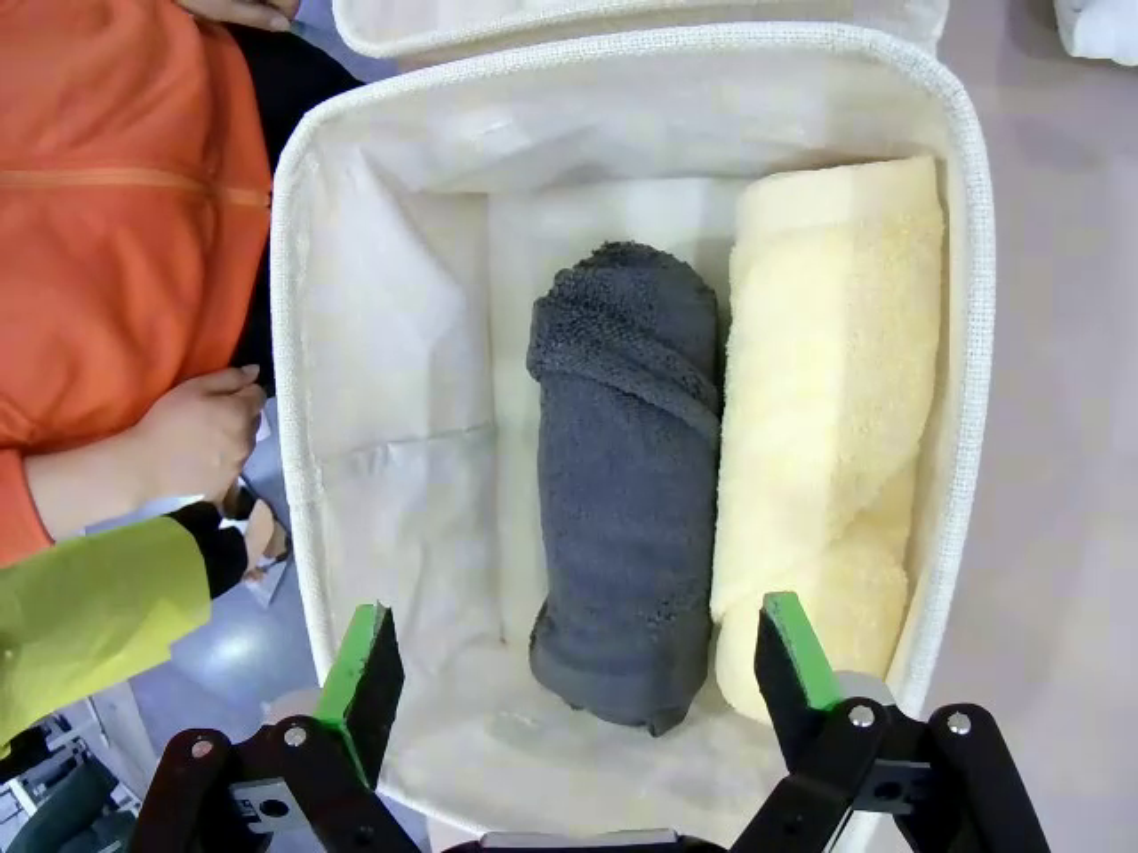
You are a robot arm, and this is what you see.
Input: Tell me how wide the dark grey towel seen at (621, 480) is.
a) 1.7 cm
b) 7.2 cm
c) 0.8 cm
d) 3.5 cm
Output: b)
Input: What's the range from the camera to the pale yellow towel seen at (825, 443)?
a) 20.3 cm
b) 30.9 cm
Output: a)
Input: Work out how far the dark grey towel seen at (621, 480) is from the pale yellow towel seen at (825, 443).
a) 7.8 cm
b) 0.9 cm
c) 1.8 cm
d) 3.7 cm
Output: a)
Input: Depth of the dark grey towel seen at (621, 480) from the viewer?
a) 24.4 cm
b) 35.0 cm
Output: a)
